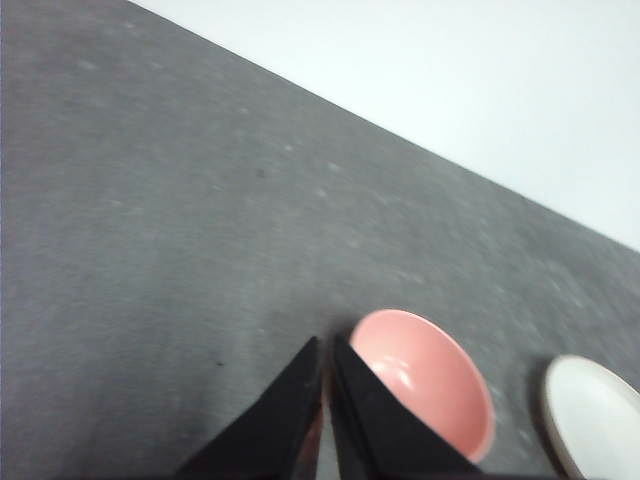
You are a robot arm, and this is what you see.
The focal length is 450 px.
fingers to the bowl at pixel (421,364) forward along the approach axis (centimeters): 21.1
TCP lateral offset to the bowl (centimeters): right 7.6
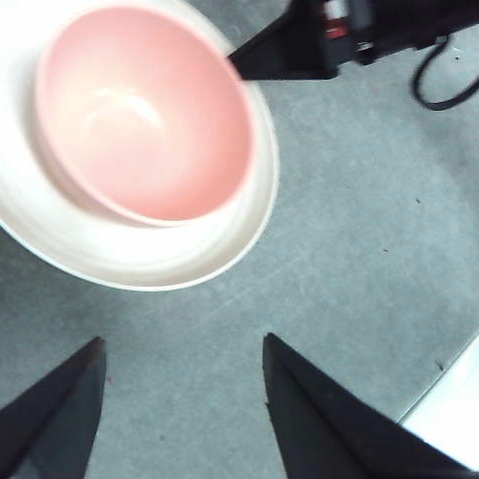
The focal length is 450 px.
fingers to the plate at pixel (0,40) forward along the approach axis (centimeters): 20.5
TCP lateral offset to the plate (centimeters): left 11.7
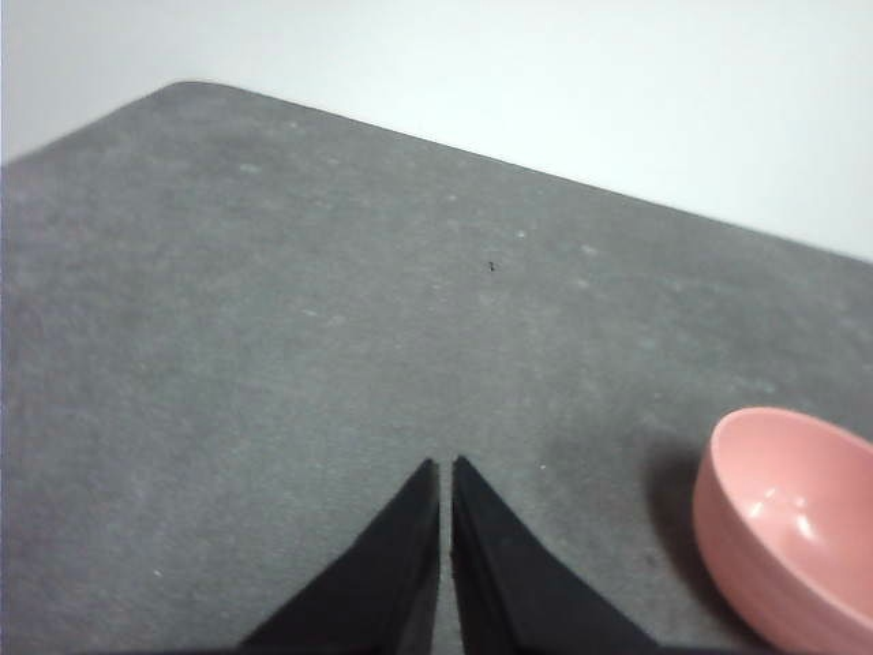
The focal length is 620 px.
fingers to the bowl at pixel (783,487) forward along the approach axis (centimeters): 15.3
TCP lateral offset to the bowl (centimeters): right 16.3
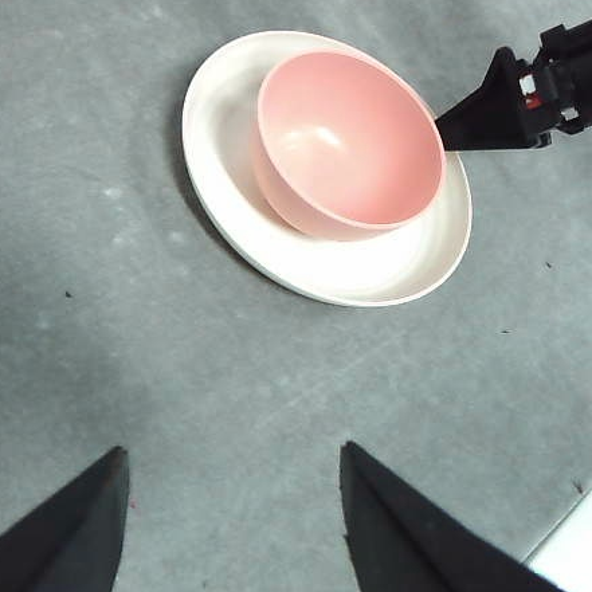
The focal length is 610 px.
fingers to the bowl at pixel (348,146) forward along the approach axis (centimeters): 32.8
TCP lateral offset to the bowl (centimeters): right 7.5
